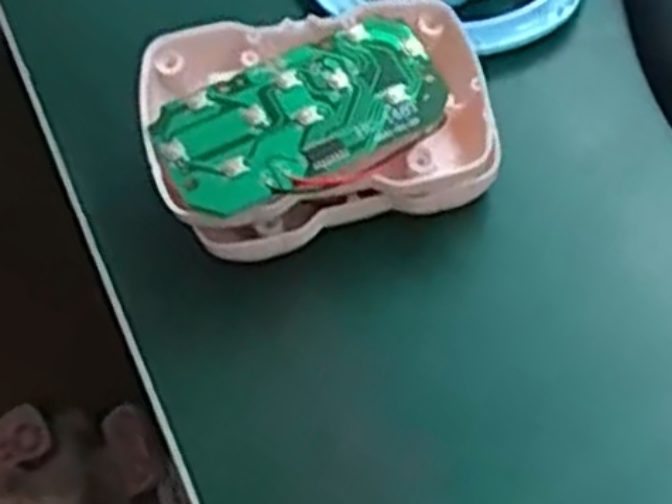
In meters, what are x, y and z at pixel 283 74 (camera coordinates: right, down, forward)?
(-0.013, -0.047, 0.276)

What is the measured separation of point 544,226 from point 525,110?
0.131 feet

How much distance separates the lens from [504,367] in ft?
0.90

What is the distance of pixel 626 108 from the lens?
0.31m

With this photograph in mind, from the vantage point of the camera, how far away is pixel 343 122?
269 mm

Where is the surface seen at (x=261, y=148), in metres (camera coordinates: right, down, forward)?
(-0.018, -0.026, 0.265)

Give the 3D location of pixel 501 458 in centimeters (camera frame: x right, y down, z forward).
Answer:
(4.4, 5.5, 26.2)

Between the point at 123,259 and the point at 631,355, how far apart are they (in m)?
0.15

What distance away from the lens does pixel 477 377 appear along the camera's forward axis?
274 mm

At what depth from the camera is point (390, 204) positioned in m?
0.28

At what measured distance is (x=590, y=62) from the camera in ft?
1.03

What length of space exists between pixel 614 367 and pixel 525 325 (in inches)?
1.09

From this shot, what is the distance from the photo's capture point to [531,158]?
300 mm

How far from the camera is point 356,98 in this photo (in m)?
0.27

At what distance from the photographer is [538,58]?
0.32m
